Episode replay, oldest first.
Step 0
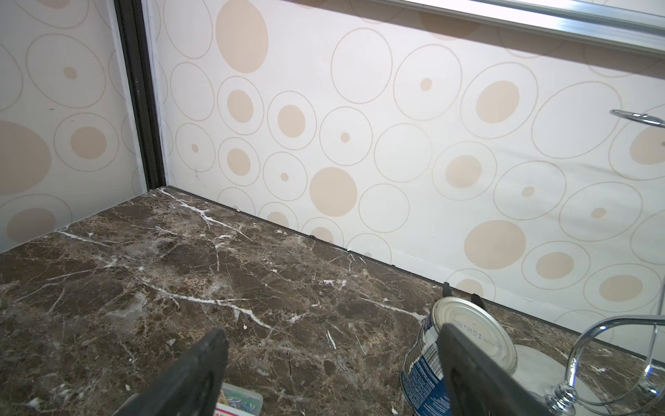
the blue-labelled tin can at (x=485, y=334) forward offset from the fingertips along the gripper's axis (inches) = 4.1
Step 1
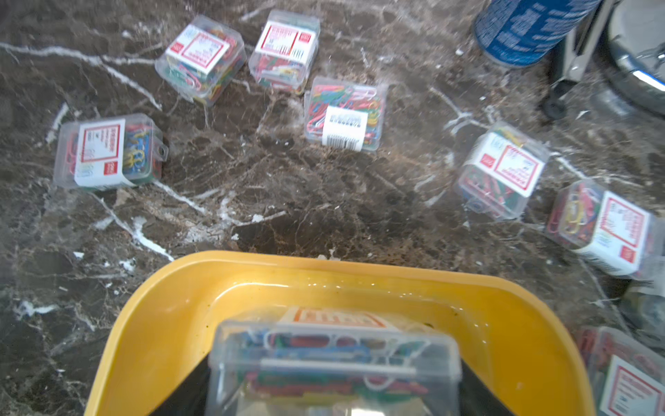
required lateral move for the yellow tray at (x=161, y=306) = left
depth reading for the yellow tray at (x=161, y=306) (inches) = 5.4
